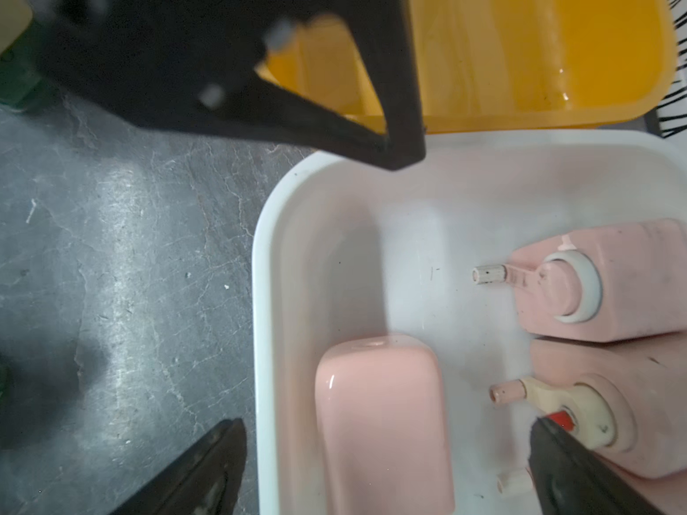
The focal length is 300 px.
The estimated depth of the end pink sharpener at pixel (379, 382) from the camera is 119 millimetres.
For a straight-on approach to the white storage box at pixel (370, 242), shift the end effector 13 millimetres to the left and 9 millimetres up.
Measured left/right from the fingertips, the end pink sharpener at pixel (379, 382) sits 4 millimetres to the left.
Measured along the approach axis, the fingertips are short of the white storage box by 126 millimetres.
